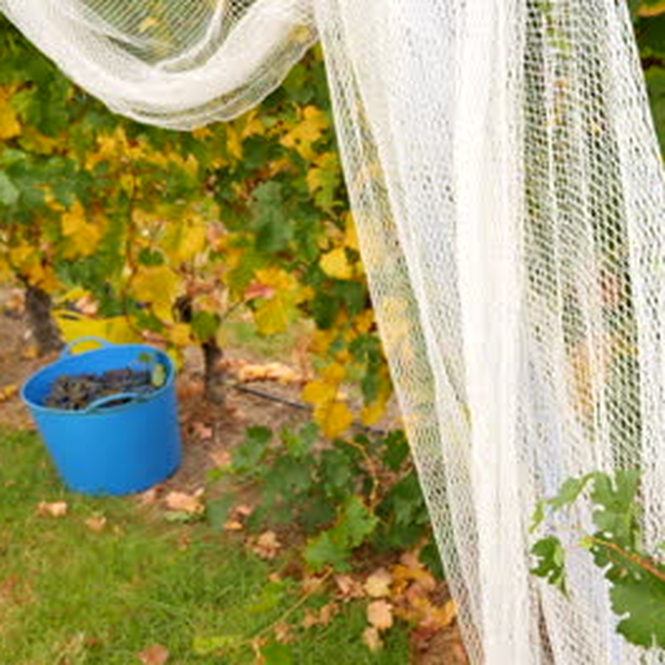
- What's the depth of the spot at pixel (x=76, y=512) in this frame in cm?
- 392cm
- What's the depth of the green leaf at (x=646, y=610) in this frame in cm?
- 175cm
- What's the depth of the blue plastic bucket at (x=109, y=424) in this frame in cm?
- 383cm
